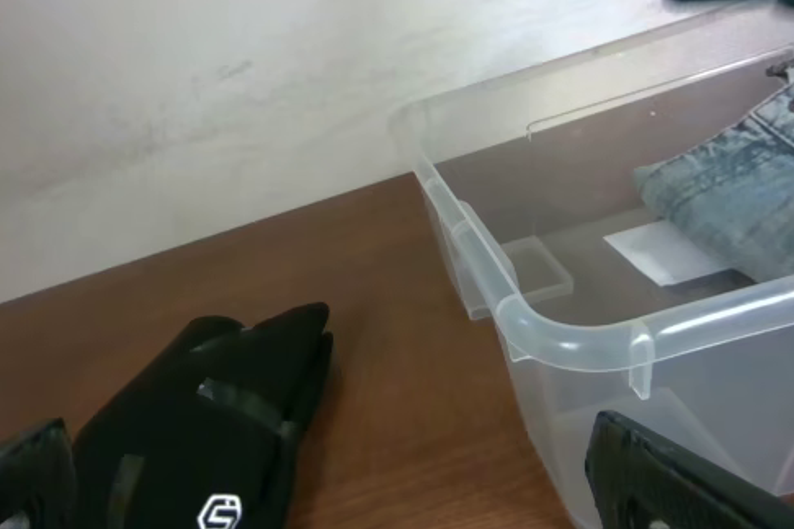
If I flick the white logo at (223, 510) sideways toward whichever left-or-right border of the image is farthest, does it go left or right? Right.
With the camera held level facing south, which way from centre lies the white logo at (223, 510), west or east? East.
